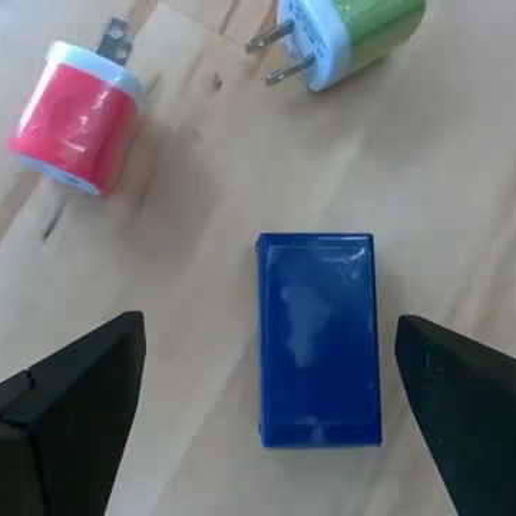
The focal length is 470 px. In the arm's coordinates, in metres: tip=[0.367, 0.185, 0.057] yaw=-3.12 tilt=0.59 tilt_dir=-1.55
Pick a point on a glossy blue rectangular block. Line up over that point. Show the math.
Glossy blue rectangular block: at (320, 340)
Spot straight below the gripper: (266, 347)
Error right in the picture ≈ 0.015 m
Error up in the picture ≈ 0.002 m
Picture right, in the arm's axes = (cos(yaw), sin(yaw)) = (cos(-3.12), sin(-3.12)) = (-1.000, -0.022)
Picture up, in the arm's axes = (-sin(yaw), cos(yaw)) = (0.022, -1.000)
Move = error right × picture right + error up × picture up = 0.015 × (-1.000, -0.022) + 0.002 × (0.022, -1.000) = (-0.015, -0.002) m
Goal = tip + move = (0.367, 0.185) + (-0.015, -0.002) = (0.352, 0.183) m
Distance to move = √((-0.015)² + (-0.002)²) = 0.015 m
Lined up before moving (within 0.02 m)? 0.015 < 0.02, so yes
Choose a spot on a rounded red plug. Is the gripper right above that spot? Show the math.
Rounded red plug: at (73, 116)
Spot straight below the gripper: (266, 347)
Error right in the picture ≈ -0.052 m
Error up in the picture ≈ 0.061 m
Picture right, in the arm's axes = (cos(yaw), sin(yaw)) = (cos(-3.12), sin(-3.12)) = (-1.000, -0.022)
Picture up, in the arm's axes = (-sin(yaw), cos(yaw)) = (0.022, -1.000)
Move = error right × picture right + error up × picture up = -0.052 × (-1.000, -0.022) + 0.061 × (0.022, -1.000) = (0.053, -0.060) m
Goal = tip + move = (0.367, 0.185) + (0.053, -0.060) = (0.420, 0.125) m
Distance to move = √(0.053² + (-0.060)²) = 0.080 m
Lined up (within 0.02 m)? 0.080 ≥ 0.02, so no
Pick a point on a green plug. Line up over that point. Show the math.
Green plug: at (367, 29)
Spot straight below the gripper: (266, 347)
Error right in the picture ≈ 0.031 m
Error up in the picture ≈ 0.089 m
Picture right, in the arm's axes = (cos(yaw), sin(yaw)) = (cos(-3.12), sin(-3.12)) = (-1.000, -0.022)
Picture up, in the arm's axes = (-sin(yaw), cos(yaw)) = (0.022, -1.000)
Move = error right × picture right + error up × picture up = 0.031 × (-1.000, -0.022) + 0.089 × (0.022, -1.000) = (-0.029, -0.090) m
Goal = tip + move = (0.367, 0.185) + (-0.029, -0.090) = (0.338, 0.095) m
Distance to move = √((-0.029)² + (-0.090)²) = 0.095 m
Lined up before moving (within 0.02 m)? 0.095 ≥ 0.02, so no
